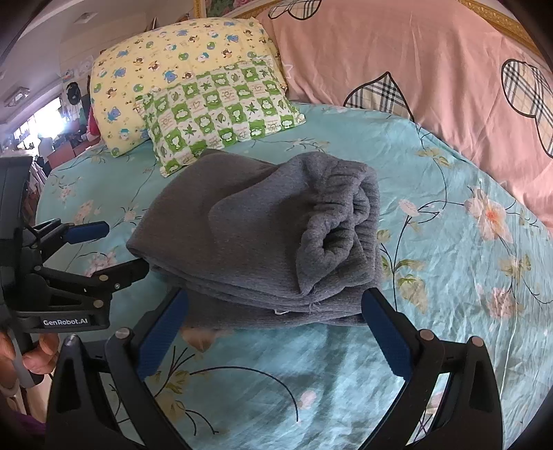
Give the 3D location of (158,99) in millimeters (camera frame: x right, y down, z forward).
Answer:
(-259, -287, 362)

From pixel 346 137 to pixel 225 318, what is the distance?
381mm

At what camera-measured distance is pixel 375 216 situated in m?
0.173

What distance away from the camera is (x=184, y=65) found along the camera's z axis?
0.383 metres

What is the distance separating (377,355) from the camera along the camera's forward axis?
0.439 feet

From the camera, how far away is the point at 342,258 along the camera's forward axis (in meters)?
0.118

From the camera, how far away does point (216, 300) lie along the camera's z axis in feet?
0.554

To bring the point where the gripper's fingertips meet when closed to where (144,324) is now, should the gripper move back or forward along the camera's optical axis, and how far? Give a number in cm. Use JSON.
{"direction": "back", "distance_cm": 6.0}

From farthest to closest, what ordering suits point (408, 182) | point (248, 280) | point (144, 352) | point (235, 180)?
point (408, 182) → point (235, 180) → point (248, 280) → point (144, 352)

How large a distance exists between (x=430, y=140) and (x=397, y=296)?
0.331 m

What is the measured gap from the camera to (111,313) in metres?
0.170

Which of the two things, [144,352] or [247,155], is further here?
[247,155]

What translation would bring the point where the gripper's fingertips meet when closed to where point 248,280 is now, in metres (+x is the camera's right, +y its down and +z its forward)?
(-0.019, -0.001, 0.011)

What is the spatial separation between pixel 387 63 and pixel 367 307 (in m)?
0.453

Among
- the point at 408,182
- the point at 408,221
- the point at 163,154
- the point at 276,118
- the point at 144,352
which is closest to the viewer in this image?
the point at 144,352

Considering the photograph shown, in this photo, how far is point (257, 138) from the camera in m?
0.436

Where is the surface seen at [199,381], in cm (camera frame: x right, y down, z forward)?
(-6.0, 12.4, 13.0)

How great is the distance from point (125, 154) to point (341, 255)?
0.582 metres

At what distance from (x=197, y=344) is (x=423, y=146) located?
0.457 meters

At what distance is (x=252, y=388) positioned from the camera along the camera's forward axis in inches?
5.04

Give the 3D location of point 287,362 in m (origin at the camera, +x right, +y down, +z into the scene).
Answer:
(0.010, 0.106, 0.143)

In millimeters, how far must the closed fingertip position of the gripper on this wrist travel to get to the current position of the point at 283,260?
25

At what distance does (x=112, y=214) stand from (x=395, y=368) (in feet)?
1.374

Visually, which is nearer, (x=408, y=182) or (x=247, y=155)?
(x=408, y=182)

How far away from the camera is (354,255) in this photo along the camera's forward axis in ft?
0.427

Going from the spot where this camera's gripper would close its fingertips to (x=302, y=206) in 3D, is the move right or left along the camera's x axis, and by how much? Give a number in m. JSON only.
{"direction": "right", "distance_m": 0.020}
